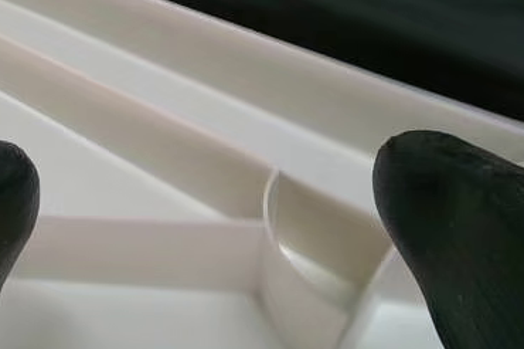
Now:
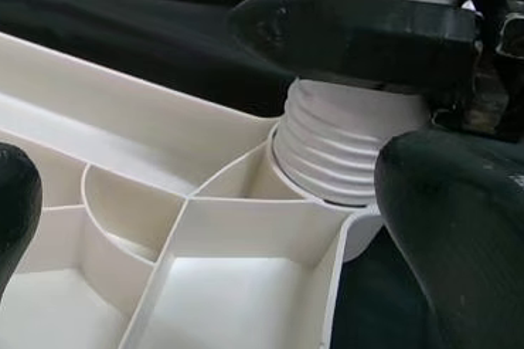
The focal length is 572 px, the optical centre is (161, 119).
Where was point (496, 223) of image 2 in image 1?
on the gripper
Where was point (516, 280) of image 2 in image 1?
on the gripper
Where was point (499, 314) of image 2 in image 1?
on the gripper
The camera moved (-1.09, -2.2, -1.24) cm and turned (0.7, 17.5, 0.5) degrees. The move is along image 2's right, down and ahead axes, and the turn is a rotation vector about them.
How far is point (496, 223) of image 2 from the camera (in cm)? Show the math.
Same point in image 1: it moves with the camera, so can't triangulate
Estimated depth ≈ 7.0 cm
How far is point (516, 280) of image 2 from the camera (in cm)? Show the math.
Same point in image 1: it moves with the camera, so can't triangulate
Estimated depth ≈ 6.7 cm
